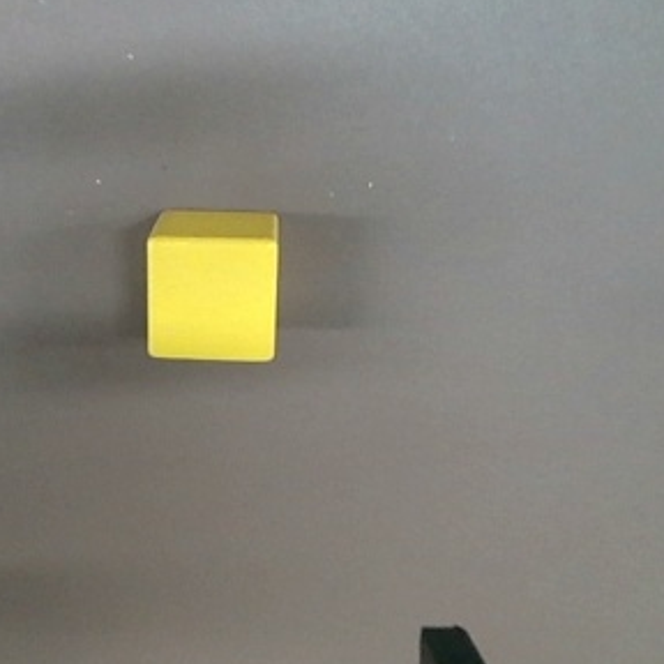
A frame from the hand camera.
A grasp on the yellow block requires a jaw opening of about 5 cm.
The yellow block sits 35 cm from the camera.
